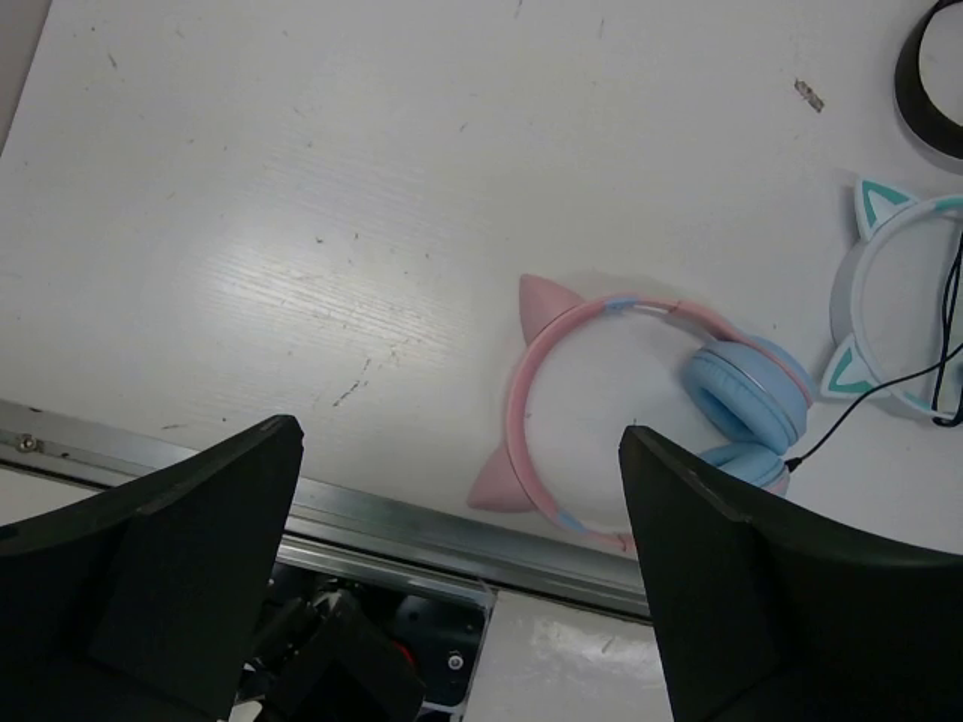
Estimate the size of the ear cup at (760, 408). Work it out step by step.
Physical size: about 8.4 cm
Edges: (700, 349), (794, 442)
Size in the image = sqrt((794 - 700)^2 + (442 - 349)^2) = 132 px
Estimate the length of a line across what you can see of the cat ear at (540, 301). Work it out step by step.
Physical size: about 3.8 cm
Edges: (521, 276), (553, 318)
Size in the image = sqrt((553 - 521)^2 + (318 - 276)^2) = 53 px
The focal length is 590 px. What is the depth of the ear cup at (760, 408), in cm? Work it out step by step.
Depth = focal length * physical size / size in the image = 590 * 8.4 / 132 = 37.5 cm
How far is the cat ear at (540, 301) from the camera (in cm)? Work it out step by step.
Depth = focal length * physical size / size in the image = 590 * 3.8 / 53 = 42.3 cm
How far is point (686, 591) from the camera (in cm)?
10.3
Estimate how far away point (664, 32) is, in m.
0.447
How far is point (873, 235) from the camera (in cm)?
43.6
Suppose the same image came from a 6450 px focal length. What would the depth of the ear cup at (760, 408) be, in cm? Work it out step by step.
Depth = focal length * physical size / size in the image = 6450 * 8.4 / 132 = 410.5 cm
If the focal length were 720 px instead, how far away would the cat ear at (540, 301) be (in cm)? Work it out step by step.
Depth = focal length * physical size / size in the image = 720 * 3.8 / 53 = 51.6 cm
